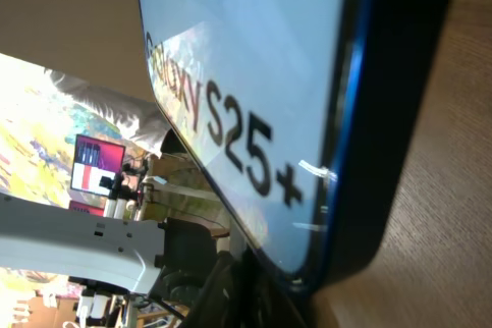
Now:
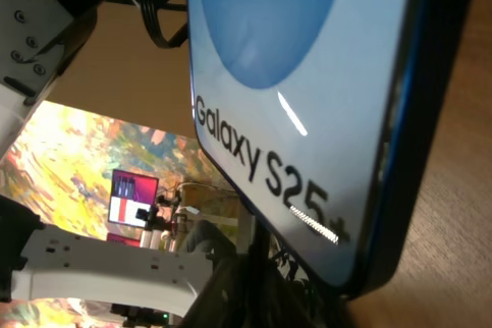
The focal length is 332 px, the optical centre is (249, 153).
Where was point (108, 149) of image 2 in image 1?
[72, 112]
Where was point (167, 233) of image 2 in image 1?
[133, 203]
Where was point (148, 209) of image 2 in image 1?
[112, 177]
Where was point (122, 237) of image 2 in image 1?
[86, 205]
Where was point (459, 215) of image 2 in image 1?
[428, 192]
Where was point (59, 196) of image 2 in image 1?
[17, 159]
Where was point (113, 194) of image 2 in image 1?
[76, 160]
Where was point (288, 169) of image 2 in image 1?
moved
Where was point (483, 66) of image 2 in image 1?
[467, 32]
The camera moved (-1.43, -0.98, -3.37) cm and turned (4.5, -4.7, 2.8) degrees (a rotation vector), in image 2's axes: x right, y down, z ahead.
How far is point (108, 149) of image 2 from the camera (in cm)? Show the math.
Match in image 1: (72, 112)
Lens distortion: small
Corrected for the turn = (72, 112) rotated by (-4.5, 4.7, -2.8) degrees = (105, 147)
Parallax in x = 105 - 108 = -3 px, too small to triangulate
Depth ≈ 249.9 cm
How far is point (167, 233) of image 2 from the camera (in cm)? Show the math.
Match in image 1: (133, 203)
Lens distortion: small
Corrected for the turn = (133, 203) rotated by (-4.5, 4.7, -2.8) degrees = (164, 233)
Parallax in x = 164 - 167 = -3 px, too small to triangulate
Depth ≈ 224.8 cm
